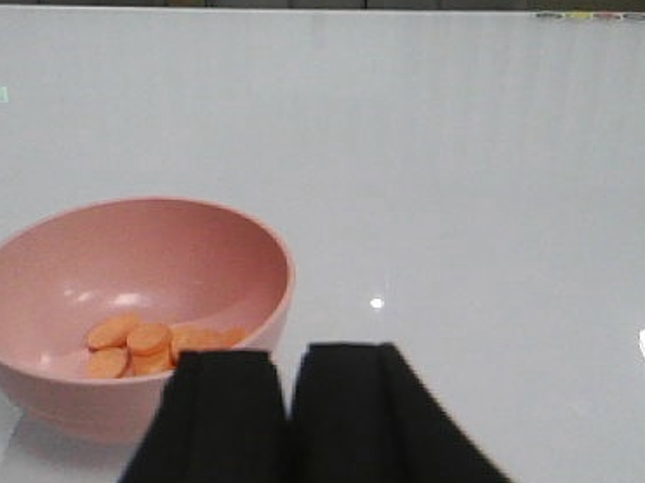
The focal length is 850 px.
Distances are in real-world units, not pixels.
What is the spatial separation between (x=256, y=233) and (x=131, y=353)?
7.9 centimetres

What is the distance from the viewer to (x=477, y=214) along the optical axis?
520 millimetres

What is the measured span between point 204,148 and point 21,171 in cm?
12.4

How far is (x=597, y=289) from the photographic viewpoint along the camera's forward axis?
45.7 centimetres

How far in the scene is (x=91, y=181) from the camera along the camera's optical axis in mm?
549

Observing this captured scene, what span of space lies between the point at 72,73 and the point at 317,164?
10.73 inches

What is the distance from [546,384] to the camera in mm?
391

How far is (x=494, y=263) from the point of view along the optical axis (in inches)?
18.70

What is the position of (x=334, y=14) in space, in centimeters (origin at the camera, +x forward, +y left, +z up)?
(88.3, -1.3, 23.7)

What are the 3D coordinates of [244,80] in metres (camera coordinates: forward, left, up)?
(0.713, 0.066, 0.136)

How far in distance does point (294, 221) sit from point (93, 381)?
0.776 feet

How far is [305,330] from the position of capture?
1.363 ft

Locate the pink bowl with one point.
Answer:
(124, 294)

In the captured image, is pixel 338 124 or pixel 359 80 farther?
pixel 359 80

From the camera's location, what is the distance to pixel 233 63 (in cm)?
74.7

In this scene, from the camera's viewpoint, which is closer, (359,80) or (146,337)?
(146,337)

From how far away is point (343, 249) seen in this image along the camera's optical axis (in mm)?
483

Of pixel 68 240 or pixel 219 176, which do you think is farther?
pixel 219 176
